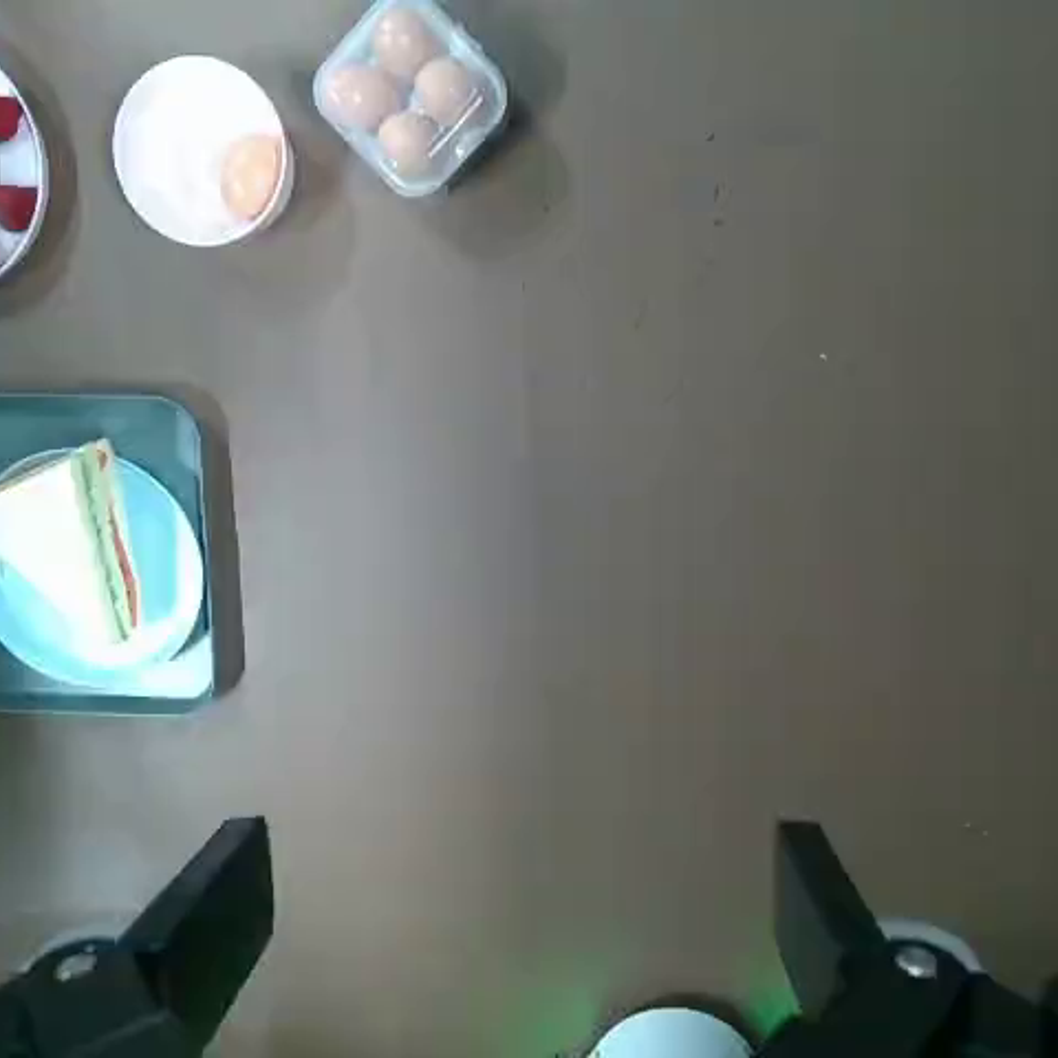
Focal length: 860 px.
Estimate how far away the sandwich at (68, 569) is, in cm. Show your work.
Actual size ≈ 13.2 cm
Edges: (26, 473), (100, 640)
Apparent size = √((100 - 26)² + (640 - 473)²) = 183 px
Depth = focal length · actual size / apparent size = 860 · 13.2 / 183 = 62.0 cm
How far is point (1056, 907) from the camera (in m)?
0.666
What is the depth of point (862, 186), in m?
0.577
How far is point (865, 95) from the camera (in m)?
0.566
